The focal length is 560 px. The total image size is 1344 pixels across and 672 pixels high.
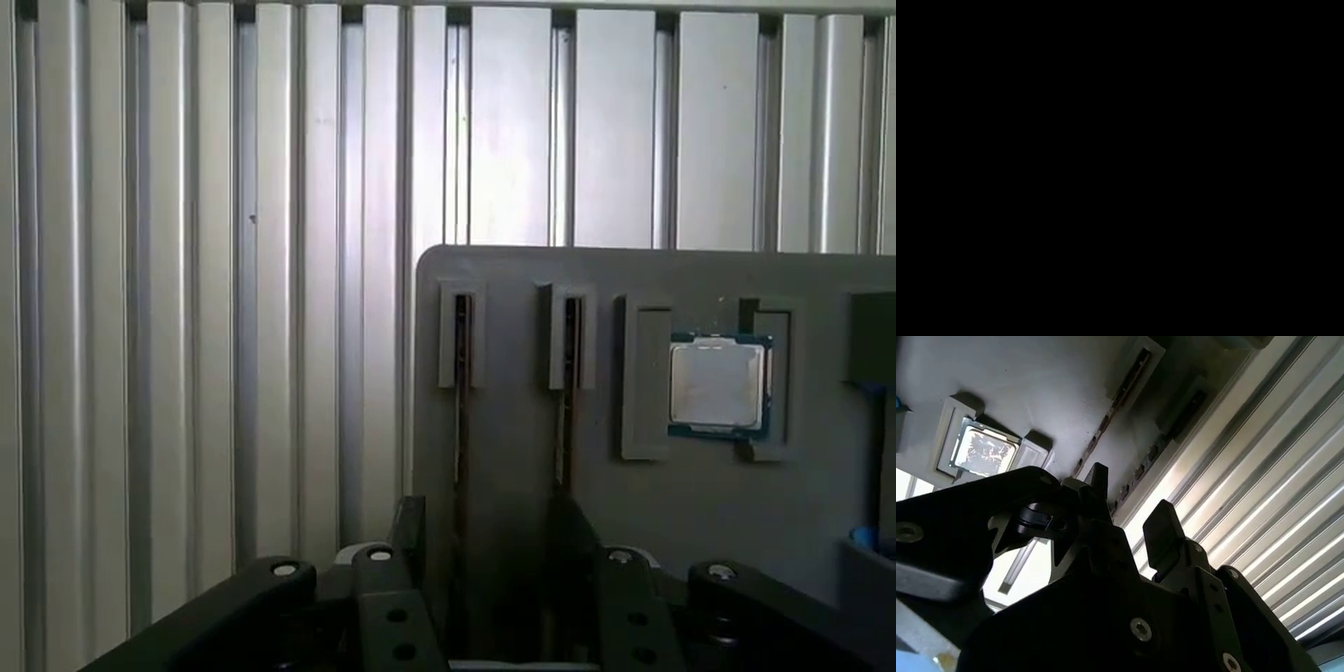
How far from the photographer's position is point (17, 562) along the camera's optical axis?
0.21 m

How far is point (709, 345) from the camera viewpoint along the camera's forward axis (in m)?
0.19

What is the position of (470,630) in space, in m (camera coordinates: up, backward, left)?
(-0.105, -0.201, -0.008)

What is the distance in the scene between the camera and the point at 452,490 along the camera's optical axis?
20.1 cm

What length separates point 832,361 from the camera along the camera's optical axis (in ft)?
0.66

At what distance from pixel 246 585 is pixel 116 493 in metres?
0.14

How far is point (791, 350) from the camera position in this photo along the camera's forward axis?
19.1cm

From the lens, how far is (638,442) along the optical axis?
7.64 inches

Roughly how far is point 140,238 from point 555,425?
6.65 inches

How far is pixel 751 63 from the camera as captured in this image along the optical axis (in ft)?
0.68

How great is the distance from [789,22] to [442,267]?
0.530ft

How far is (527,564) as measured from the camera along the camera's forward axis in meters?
0.20

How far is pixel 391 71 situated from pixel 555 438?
148 mm

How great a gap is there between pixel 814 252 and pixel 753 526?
0.11m

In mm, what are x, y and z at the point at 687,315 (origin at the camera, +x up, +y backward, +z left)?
(10, -199, -86)

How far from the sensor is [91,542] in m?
0.21

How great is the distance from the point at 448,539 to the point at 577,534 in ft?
0.27

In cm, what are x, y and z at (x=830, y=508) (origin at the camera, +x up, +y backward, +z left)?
(-6.2, -20.4, -14.2)
